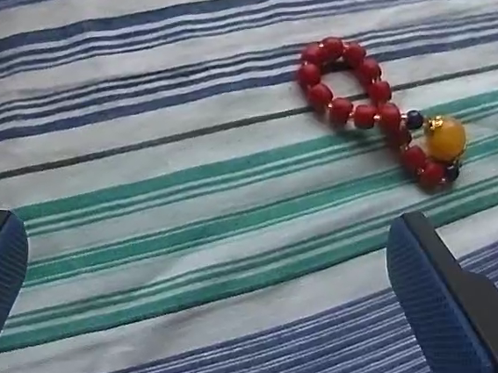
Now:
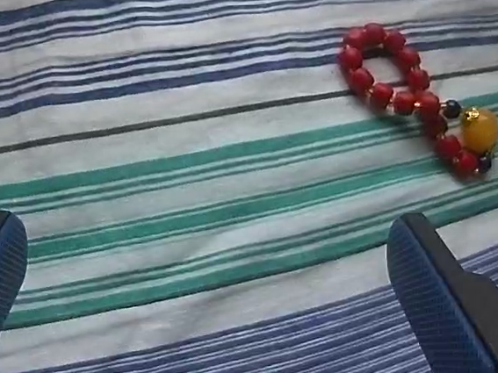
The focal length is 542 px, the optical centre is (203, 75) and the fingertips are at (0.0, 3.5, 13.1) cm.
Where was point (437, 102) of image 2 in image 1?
[399, 113]
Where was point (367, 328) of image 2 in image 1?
[335, 344]
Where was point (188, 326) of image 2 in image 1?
[152, 348]
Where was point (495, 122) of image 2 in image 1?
[461, 129]
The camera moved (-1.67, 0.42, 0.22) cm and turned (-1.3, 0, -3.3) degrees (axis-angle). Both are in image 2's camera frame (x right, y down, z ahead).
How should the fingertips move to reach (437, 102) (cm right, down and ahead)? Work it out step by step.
Same point in image 1: (399, 113)
Lens distortion: too large to triangulate
Estimated depth: about 20.2 cm
Right of the camera: about 9.3 cm
Down from the camera: about 1.0 cm
From the fingertips = (right, down, depth) - fingertips = (9.3, 1.0, 20.2) - (0.0, 3.5, 13.1) = (9.3, -2.5, 7.1) cm
Between the fingers? no
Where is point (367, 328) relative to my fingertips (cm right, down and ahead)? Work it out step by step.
Same point in image 1: (335, 344)
Lens distortion: too large to triangulate
Estimated depth: about 16.9 cm
Right of the camera: about 5.7 cm
Down from the camera: about 8.9 cm
From the fingertips = (right, down, depth) - fingertips = (5.7, 8.9, 16.9) - (0.0, 3.5, 13.1) = (5.7, 5.4, 3.8) cm
Between the fingers? no
